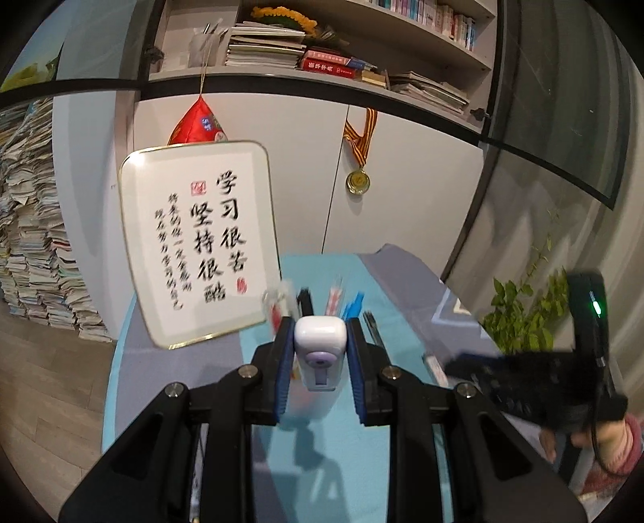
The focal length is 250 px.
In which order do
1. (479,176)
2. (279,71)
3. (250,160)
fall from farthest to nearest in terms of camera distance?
1. (479,176)
2. (279,71)
3. (250,160)

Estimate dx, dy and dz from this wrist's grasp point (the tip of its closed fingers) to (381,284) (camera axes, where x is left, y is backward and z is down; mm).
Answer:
(-108, -317, 6)

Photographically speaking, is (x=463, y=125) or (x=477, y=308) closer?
(x=463, y=125)

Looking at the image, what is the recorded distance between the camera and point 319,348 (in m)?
0.104

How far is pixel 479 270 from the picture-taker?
0.857 meters

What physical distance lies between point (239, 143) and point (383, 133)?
43.6 centimetres

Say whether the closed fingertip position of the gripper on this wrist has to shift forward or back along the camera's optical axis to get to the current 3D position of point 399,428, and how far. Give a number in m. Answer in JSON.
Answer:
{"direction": "back", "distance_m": 0.078}

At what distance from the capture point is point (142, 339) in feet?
0.822

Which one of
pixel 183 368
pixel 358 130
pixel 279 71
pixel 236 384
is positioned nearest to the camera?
pixel 236 384

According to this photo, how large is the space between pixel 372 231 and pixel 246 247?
510 mm

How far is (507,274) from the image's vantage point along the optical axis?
2.314 ft

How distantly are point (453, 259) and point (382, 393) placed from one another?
1018 millimetres

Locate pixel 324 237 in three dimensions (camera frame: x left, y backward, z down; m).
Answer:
(-0.004, -0.710, -0.072)

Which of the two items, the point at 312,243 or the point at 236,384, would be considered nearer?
the point at 236,384

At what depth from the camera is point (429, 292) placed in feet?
1.472

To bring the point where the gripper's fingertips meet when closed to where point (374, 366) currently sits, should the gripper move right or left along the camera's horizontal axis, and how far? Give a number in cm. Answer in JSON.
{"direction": "right", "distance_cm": 1.9}

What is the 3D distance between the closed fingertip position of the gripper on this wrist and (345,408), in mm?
173

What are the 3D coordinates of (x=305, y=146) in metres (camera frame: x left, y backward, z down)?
(0.042, -0.543, -0.279)

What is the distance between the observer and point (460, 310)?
414 millimetres

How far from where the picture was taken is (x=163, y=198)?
0.232 meters

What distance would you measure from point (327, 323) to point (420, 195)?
2.334 ft

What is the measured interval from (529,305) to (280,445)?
79.7 centimetres

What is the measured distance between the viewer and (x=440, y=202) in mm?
740

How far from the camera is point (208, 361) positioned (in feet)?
0.850

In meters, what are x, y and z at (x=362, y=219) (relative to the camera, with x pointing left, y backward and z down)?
(-0.112, -0.704, -0.127)

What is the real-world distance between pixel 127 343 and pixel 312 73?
0.635 m

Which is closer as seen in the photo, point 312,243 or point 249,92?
point 249,92
